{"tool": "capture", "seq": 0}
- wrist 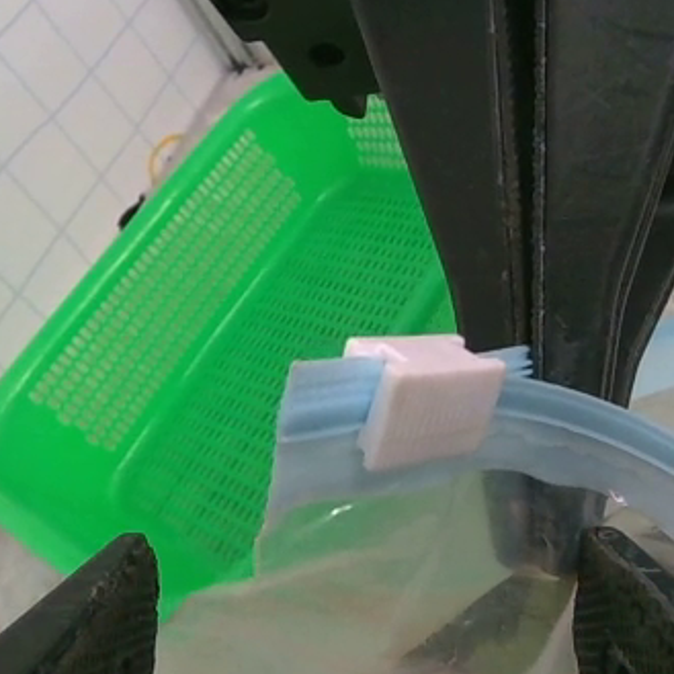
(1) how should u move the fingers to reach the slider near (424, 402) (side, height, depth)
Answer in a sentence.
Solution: The three-part move needed to put the fingertips on the slider near (424, 402) is 0.2 inches right, 1.0 inches up and 0.0 inches forward.
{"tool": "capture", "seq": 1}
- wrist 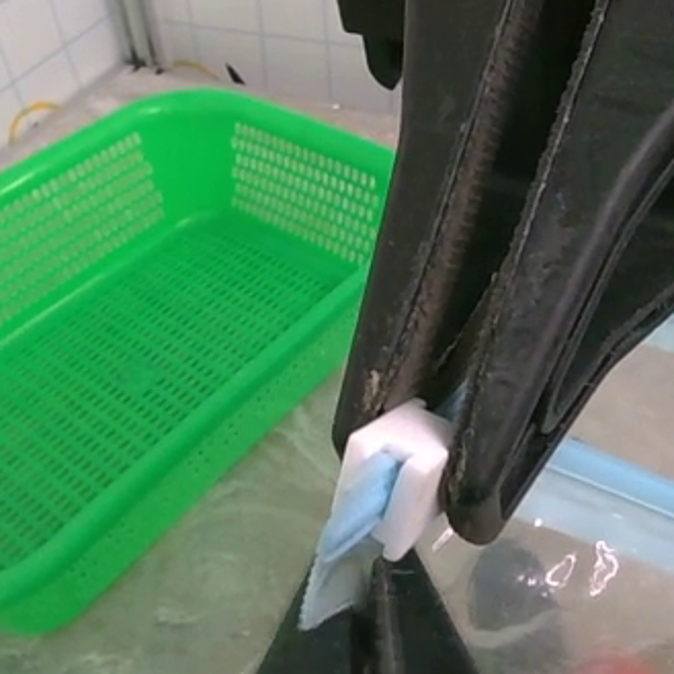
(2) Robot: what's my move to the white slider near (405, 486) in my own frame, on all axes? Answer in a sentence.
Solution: Relative to the jaws and in their own frame, the white slider near (405, 486) is 0.1 inches right, 0.8 inches up and 0.3 inches back.
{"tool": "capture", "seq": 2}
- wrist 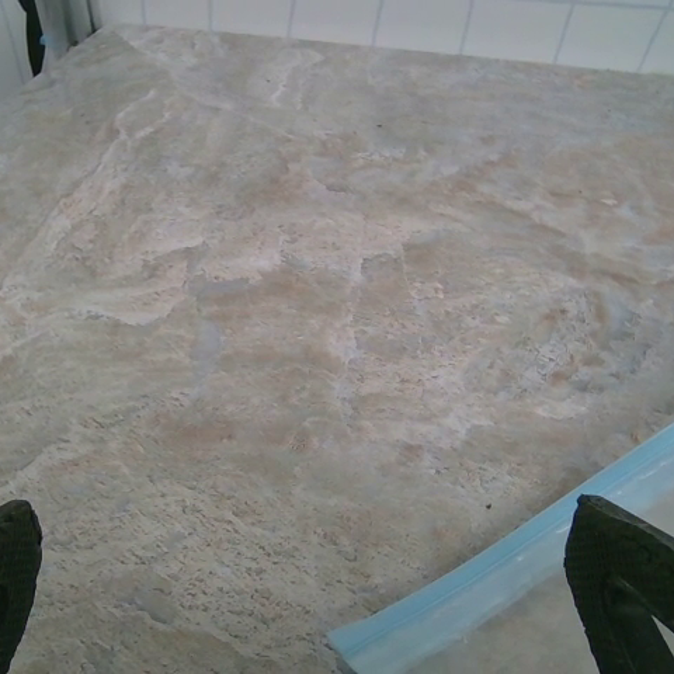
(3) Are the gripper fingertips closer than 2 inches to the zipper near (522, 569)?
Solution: No.
